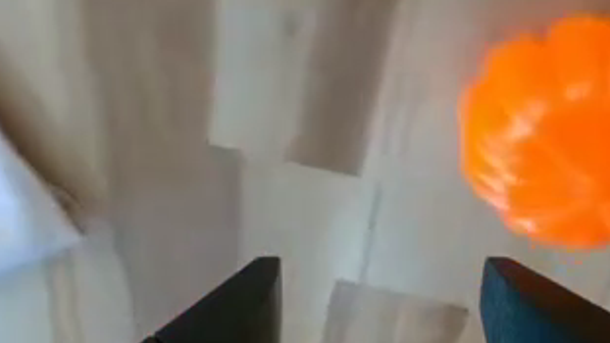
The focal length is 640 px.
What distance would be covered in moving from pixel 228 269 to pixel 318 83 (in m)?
0.075

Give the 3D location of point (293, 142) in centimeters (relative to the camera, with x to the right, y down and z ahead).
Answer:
(-0.3, -0.8, 18.2)

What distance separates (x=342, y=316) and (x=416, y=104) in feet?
0.272

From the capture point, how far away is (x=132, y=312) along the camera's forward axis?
23.1 centimetres

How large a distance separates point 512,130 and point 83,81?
0.119 metres

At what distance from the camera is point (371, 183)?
0.184m

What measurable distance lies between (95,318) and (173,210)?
65 mm

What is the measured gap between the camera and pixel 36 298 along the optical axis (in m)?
0.237

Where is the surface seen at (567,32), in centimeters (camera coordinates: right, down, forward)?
(5.9, -3.1, 13.9)

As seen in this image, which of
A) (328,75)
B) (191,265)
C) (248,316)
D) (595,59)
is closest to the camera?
(248,316)

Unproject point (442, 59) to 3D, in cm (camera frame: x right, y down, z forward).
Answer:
(3.5, -2.8, 16.0)

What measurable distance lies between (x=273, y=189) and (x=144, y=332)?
86 millimetres

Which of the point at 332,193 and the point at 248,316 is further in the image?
the point at 332,193

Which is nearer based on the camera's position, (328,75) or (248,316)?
(248,316)

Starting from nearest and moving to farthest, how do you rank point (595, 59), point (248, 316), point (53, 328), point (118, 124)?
point (248, 316), point (595, 59), point (118, 124), point (53, 328)

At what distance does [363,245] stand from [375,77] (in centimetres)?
5.6

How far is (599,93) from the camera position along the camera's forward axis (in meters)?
0.129

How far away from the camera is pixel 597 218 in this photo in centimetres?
13.7

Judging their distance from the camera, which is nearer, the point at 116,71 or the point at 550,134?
the point at 550,134

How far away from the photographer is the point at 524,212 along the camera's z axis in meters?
0.144

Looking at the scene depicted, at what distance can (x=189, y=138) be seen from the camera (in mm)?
187

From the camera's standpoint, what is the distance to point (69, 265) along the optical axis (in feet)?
0.735

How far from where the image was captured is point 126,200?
0.204 meters
